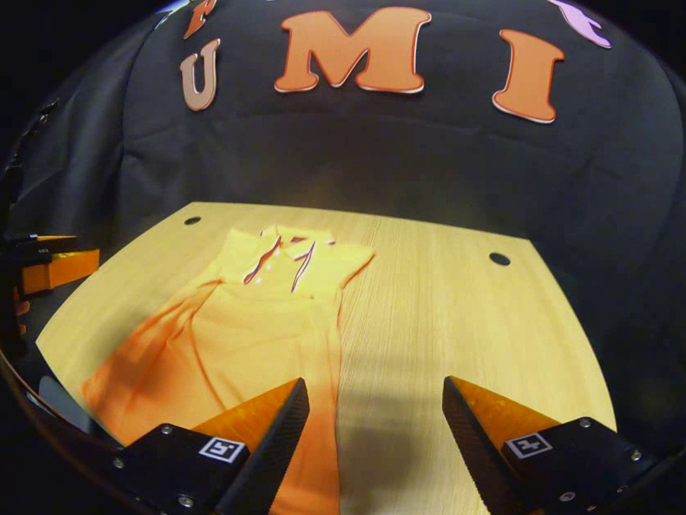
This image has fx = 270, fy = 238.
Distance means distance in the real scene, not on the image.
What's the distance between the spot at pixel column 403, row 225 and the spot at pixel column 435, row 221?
Looks like 3.6 inches.
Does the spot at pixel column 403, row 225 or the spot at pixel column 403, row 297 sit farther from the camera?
The spot at pixel column 403, row 225, it's more distant.
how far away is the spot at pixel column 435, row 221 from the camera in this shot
26.3 inches from the camera.
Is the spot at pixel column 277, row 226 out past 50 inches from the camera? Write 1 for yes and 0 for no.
0
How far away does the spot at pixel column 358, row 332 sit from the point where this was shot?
Roughly 13.6 inches from the viewpoint.
